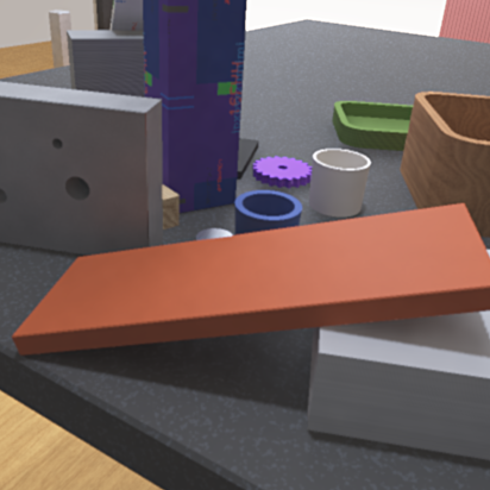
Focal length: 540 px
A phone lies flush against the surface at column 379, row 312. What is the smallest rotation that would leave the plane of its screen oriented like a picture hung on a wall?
0 degrees
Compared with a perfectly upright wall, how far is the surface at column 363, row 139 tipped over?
0 degrees
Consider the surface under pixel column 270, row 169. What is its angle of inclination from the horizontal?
1 degree
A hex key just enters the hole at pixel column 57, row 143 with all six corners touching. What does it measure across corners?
0.6 centimetres
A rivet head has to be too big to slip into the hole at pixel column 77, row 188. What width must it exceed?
1.4 centimetres
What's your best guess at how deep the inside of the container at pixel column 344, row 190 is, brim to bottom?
3.1 centimetres
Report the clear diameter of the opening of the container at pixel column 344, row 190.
3.5 centimetres
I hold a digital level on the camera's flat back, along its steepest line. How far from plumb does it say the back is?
30 degrees
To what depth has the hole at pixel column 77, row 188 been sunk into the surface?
1.5 centimetres
